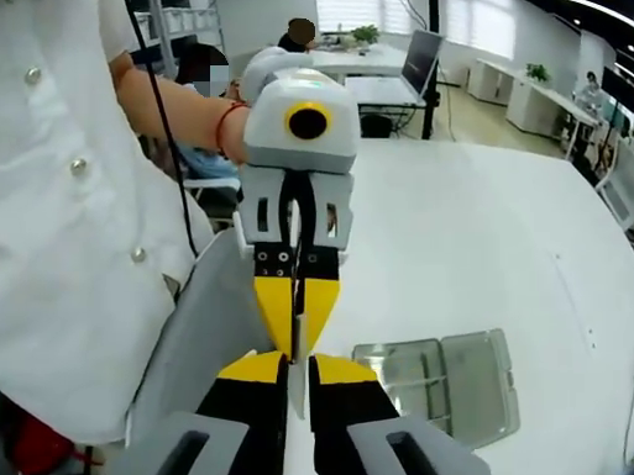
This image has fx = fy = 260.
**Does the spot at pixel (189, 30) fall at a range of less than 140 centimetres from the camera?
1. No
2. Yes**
1. No

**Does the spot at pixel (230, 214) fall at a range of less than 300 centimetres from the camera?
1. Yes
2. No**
1. Yes

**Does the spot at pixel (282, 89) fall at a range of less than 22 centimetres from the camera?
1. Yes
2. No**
1. Yes

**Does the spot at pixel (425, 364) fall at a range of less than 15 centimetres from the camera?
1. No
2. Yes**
1. No

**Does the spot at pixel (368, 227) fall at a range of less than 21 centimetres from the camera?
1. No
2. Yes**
1. No

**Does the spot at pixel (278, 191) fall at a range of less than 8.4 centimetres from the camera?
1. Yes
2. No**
2. No

